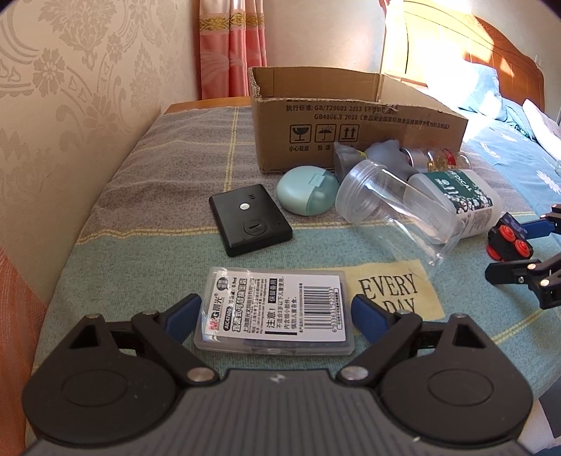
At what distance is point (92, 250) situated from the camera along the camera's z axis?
0.587 ft

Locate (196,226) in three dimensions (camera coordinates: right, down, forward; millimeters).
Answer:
(-66, -7, 206)

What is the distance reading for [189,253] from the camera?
0.609 ft

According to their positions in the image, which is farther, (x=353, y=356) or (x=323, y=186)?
(x=323, y=186)

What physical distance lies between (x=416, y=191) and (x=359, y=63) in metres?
1.50

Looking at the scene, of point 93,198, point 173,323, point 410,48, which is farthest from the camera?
point 410,48

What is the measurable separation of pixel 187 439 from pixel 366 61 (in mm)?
1691

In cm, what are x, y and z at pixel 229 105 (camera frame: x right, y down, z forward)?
(-8.7, -23.3, 42.5)

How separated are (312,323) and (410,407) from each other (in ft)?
0.32

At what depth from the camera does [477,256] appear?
0.18 meters

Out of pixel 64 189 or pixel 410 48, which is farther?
pixel 410 48

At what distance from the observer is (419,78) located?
1.11 m

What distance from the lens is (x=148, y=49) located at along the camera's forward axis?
1.096ft

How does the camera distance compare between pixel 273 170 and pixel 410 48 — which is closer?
pixel 273 170

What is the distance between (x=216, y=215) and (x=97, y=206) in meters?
0.13

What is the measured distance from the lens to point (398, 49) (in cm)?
102.7

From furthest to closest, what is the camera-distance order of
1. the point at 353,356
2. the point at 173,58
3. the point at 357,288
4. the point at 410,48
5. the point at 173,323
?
the point at 410,48
the point at 173,58
the point at 357,288
the point at 353,356
the point at 173,323

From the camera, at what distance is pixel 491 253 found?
18.2 cm

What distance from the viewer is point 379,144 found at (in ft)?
0.74

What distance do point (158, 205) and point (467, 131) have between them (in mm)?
1067

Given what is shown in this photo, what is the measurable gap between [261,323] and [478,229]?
7.92 inches

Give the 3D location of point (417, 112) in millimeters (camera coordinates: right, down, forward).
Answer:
(144, -126, 219)

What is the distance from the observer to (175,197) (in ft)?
0.75
